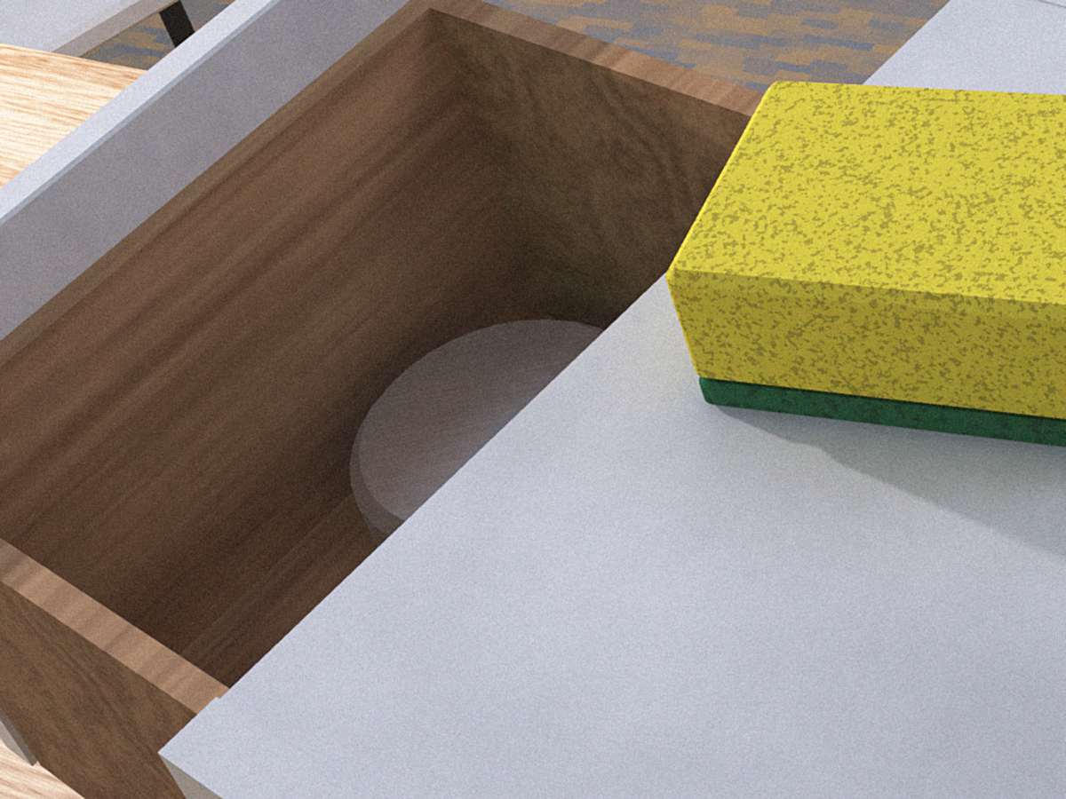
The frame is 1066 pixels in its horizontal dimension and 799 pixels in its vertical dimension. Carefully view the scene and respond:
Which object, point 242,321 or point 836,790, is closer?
point 836,790

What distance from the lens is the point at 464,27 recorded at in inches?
24.89

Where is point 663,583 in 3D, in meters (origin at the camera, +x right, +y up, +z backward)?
(0.022, -0.031, -0.410)

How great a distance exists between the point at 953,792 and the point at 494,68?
0.32 metres

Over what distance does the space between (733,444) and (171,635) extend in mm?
262

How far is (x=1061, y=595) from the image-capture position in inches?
15.15

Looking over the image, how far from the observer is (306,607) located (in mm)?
652

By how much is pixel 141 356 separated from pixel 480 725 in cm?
23.7

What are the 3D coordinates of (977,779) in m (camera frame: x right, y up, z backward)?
(0.067, -0.057, -0.364)

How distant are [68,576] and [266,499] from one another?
0.06 metres

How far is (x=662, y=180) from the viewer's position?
614 mm

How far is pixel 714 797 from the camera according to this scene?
0.38 m

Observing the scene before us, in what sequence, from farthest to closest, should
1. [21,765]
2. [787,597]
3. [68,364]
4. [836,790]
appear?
[21,765] > [68,364] > [787,597] > [836,790]

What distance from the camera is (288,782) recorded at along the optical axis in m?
0.40

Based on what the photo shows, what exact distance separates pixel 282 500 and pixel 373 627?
0.24 metres

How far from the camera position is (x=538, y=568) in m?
0.42

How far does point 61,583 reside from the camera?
0.52 metres

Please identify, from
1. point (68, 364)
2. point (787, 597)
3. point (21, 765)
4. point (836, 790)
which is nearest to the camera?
point (836, 790)

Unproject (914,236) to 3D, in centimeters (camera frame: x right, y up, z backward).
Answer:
(6.4, 2.7, -40.6)

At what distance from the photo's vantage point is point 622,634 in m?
0.41

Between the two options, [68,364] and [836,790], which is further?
[68,364]

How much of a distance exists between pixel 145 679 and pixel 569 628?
4.69 inches
